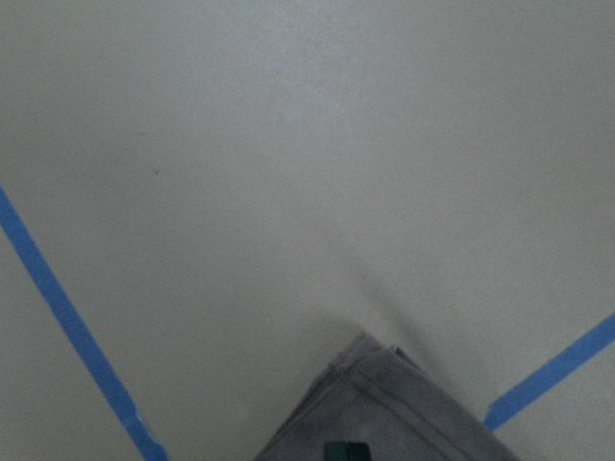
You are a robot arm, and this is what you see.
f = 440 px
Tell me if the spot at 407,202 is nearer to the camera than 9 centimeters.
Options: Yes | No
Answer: No
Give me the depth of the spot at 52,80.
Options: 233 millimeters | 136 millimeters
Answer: 233 millimeters
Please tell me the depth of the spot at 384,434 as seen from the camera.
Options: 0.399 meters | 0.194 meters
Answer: 0.194 meters
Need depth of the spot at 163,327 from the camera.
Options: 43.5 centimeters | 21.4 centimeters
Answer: 21.4 centimeters
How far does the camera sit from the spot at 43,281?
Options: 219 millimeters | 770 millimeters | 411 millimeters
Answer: 219 millimeters
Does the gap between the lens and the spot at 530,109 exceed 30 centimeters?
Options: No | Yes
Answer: No
